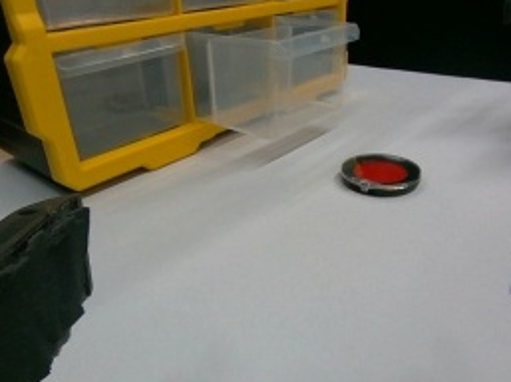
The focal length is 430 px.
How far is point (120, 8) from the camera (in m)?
0.327
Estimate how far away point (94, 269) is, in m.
0.255
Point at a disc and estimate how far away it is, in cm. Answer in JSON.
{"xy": [380, 176], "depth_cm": 33.2}
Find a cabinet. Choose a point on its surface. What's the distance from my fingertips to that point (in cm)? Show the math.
Where the fingertips would meet: at (297, 225), depth ≈ 11.4 cm
Cabinet: at (140, 68), depth ≈ 35.0 cm
Forward = object depth - fingertip depth = 35.0 - 11.4 = 23.6 cm
Right of the fingertips ≈ -10.7 cm
Down from the fingertips ≈ -11.2 cm
Distance = √(forward² + right² + down²) = √(23.6² + (-10.7)² + (-11.2)²) = 28.2 cm
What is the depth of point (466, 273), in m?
0.237
